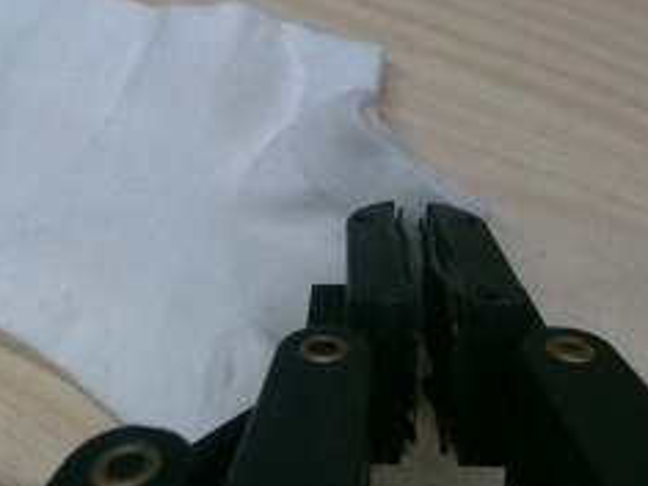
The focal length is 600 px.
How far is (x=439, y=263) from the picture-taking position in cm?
8.8

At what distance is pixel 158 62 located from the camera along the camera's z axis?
0.139 meters

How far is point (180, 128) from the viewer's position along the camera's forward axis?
13.2cm

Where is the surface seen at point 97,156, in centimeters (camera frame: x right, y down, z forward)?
(-4.9, -1.9, 13.1)

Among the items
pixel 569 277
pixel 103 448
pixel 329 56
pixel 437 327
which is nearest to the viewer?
pixel 103 448

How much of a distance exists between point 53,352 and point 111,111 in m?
0.059

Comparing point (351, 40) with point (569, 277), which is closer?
point (569, 277)

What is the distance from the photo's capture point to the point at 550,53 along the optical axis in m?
0.136

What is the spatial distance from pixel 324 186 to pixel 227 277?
1.00 inches

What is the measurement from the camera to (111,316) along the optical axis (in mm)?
109

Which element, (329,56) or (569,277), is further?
(329,56)

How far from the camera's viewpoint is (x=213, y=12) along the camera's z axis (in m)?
0.138

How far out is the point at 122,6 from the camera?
14.6cm

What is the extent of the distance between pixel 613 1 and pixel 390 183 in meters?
0.083

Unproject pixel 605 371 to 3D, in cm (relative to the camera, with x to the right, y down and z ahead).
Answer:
(3.2, 1.5, 6.7)

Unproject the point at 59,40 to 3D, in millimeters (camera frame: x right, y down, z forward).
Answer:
(-58, -45, 133)

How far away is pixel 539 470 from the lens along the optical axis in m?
0.068

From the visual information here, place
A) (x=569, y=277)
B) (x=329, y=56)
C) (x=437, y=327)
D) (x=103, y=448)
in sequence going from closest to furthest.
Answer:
(x=103, y=448) < (x=437, y=327) < (x=569, y=277) < (x=329, y=56)

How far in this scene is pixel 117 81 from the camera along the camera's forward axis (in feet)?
0.458

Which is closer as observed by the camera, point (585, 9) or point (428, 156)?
point (428, 156)

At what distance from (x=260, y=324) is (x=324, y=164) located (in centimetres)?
3.4

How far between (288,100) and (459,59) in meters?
0.042
